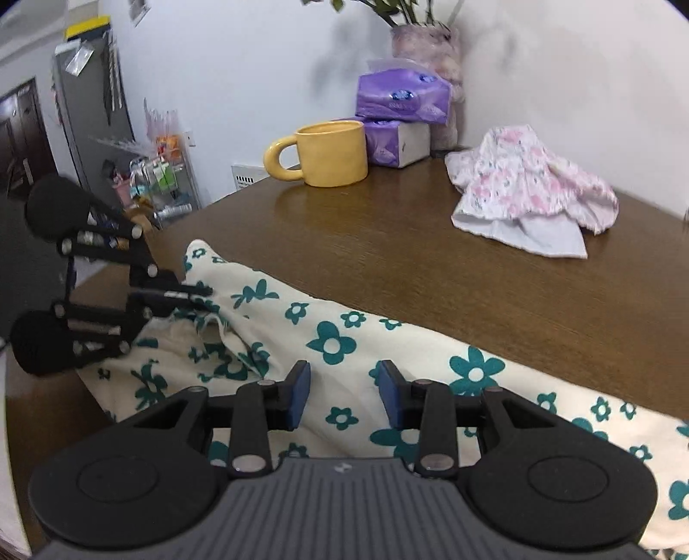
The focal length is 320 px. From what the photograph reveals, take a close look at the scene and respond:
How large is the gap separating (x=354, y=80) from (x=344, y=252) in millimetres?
608

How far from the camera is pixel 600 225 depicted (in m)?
0.267

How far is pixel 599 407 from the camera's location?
0.118 m

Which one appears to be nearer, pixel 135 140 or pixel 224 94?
pixel 224 94

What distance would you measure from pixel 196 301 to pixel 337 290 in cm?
10.6

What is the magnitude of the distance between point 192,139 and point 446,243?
152.3 cm

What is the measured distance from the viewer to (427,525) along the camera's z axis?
3.9 centimetres

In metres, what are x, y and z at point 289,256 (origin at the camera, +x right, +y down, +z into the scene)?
(-0.051, -0.033, 0.291)

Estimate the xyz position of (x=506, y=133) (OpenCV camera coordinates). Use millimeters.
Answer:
(211, -207, 343)

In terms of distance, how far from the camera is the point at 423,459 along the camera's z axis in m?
0.057

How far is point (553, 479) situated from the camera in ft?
0.143

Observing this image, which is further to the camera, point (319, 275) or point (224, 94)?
point (224, 94)

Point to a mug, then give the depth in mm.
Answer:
(331, 153), 391 mm

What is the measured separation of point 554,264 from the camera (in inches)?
9.53

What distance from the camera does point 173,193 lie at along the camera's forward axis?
154.1 centimetres

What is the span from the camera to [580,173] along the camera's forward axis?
0.281m

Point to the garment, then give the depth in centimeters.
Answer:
(387, 340), 17.4 centimeters

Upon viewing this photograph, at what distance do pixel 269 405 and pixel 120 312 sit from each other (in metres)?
0.150

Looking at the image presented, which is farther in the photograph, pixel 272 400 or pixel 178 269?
pixel 178 269
